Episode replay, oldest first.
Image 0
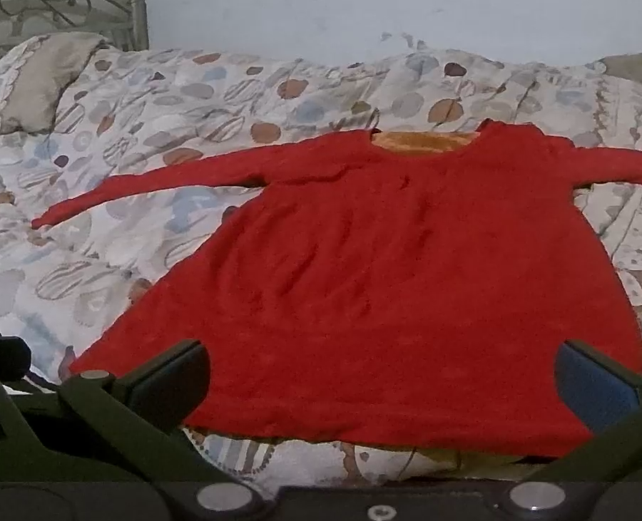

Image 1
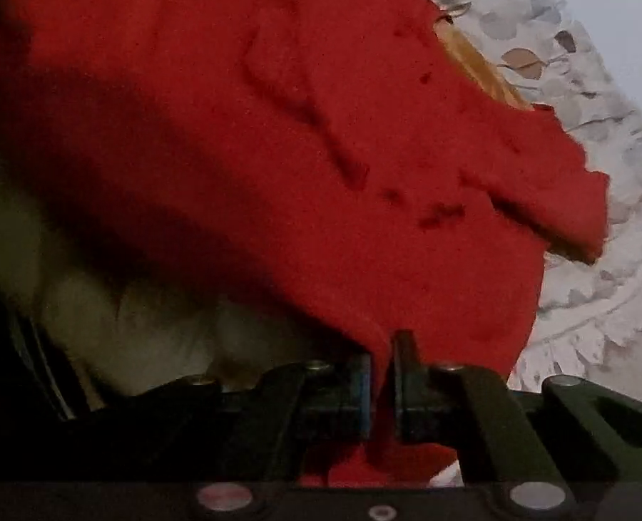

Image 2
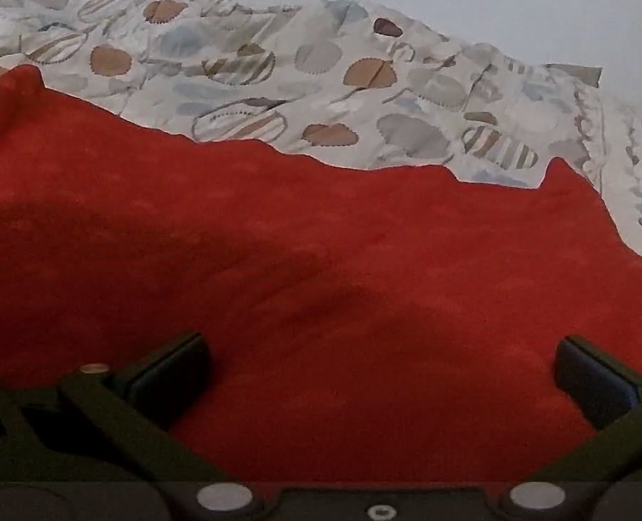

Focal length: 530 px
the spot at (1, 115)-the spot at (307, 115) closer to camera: the spot at (1, 115)
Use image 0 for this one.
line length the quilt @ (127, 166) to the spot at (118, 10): 155 centimeters
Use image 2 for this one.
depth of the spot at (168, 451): 7 centimeters
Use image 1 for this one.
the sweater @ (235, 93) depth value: 30 centimeters
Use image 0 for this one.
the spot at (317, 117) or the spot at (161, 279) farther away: the spot at (317, 117)
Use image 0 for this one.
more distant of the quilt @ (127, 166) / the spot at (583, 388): the quilt @ (127, 166)
